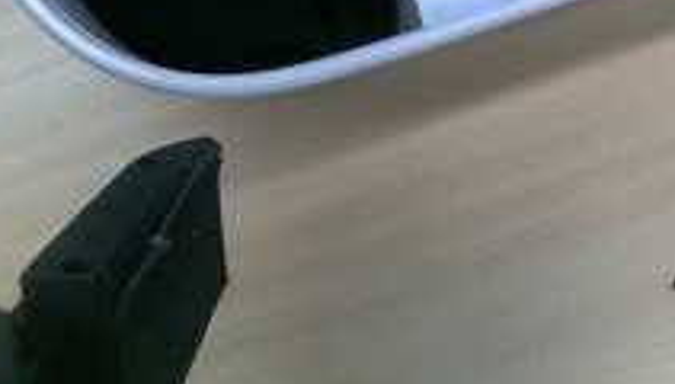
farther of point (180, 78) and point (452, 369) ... point (452, 369)
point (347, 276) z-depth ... 18.7 cm
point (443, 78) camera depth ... 18.4 cm
